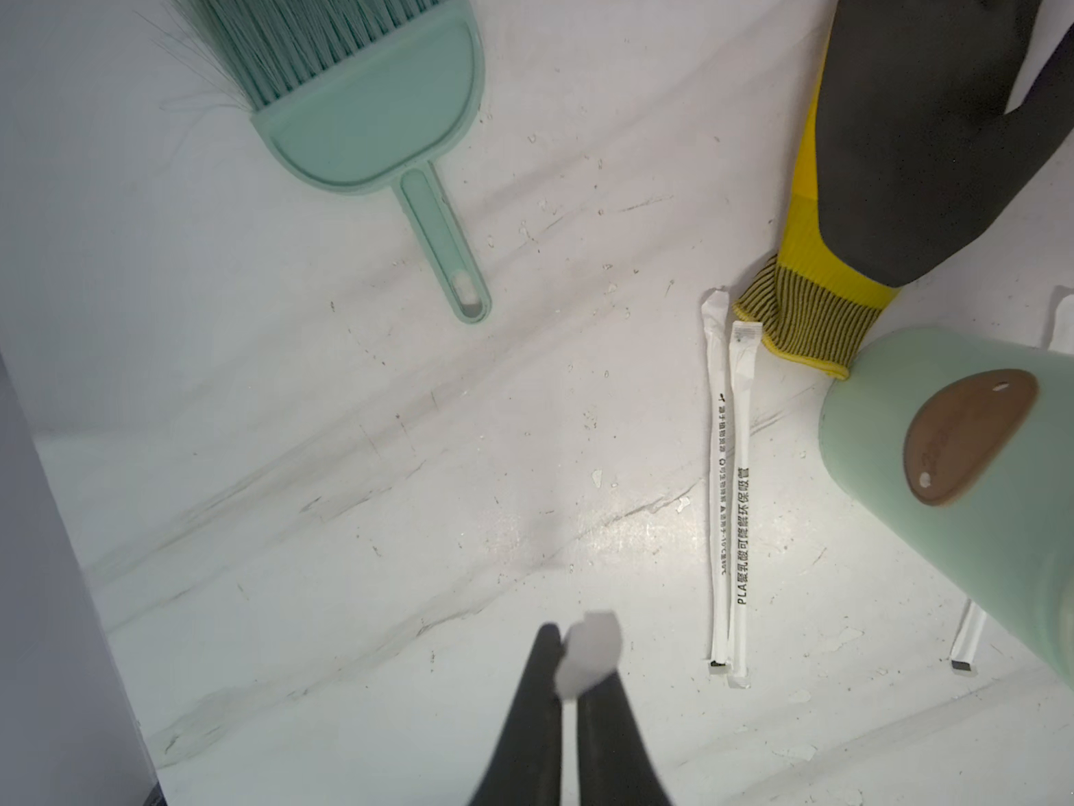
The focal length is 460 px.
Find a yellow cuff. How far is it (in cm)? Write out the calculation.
Pixel: (817, 304)
Edge pixels: (768, 262), (875, 319)
Size in pixels = √((875 - 768)² + (319 - 262)²) = 121 px
Actual size ≈ 6.7 cm
Distance from the camera = focal length · actual size / size in pixels = 460 · 6.7 / 121 = 25.5 cm
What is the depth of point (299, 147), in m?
0.232
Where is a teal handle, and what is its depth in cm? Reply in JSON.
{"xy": [419, 193], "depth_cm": 23.9}
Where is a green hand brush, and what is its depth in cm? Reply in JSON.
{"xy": [351, 61], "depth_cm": 22.1}
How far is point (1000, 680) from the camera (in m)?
0.313
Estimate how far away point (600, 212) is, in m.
0.244
